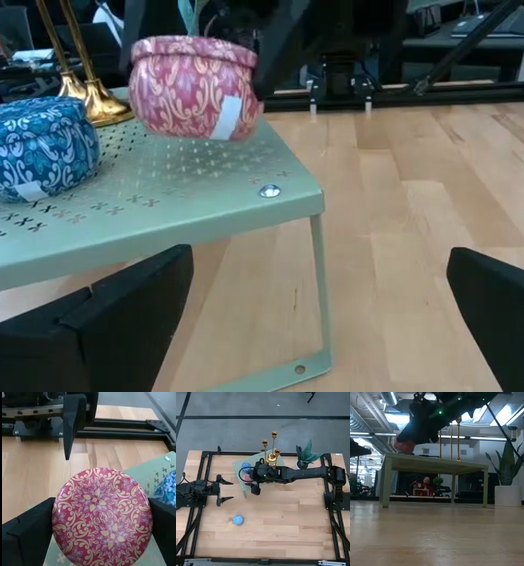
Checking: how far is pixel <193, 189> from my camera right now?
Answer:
I'd say 17.5 centimetres.
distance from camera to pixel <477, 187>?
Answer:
The camera is 40.8 centimetres from pixel <477, 187>.
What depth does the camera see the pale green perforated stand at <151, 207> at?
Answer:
The camera is 16.5 centimetres from the pale green perforated stand at <151, 207>.
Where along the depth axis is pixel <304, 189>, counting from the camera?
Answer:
It's 16.2 centimetres away.
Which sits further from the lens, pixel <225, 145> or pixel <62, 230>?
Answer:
Pixel <225, 145>, I'd say.
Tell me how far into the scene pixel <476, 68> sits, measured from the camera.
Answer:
Around 93.4 centimetres.
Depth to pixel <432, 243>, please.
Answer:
About 33.0 centimetres from the camera.
